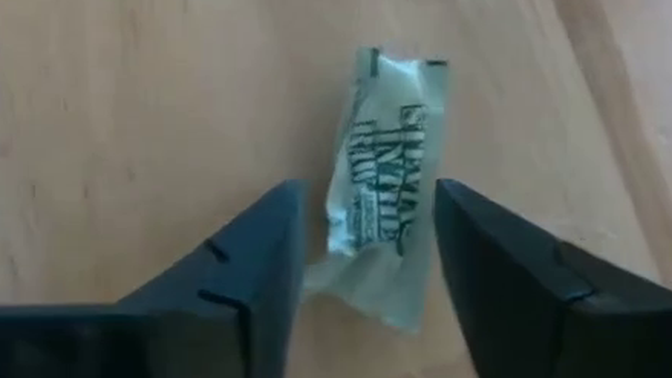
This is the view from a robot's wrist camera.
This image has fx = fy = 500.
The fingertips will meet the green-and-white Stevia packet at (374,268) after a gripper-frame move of 0.1in left, 0.4in down and 0.3in back.
